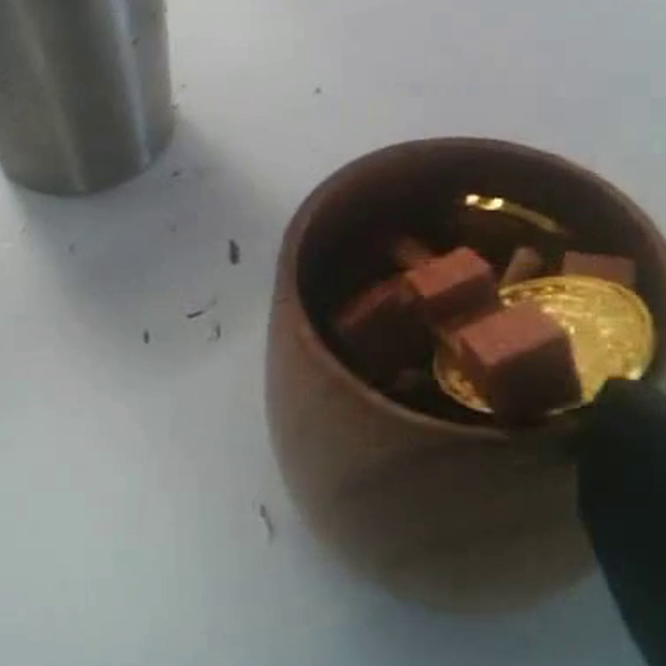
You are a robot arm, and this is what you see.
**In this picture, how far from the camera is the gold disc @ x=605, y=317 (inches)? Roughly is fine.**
5 in

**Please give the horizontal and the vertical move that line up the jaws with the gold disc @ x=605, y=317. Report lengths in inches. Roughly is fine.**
2 in right; 1 in up

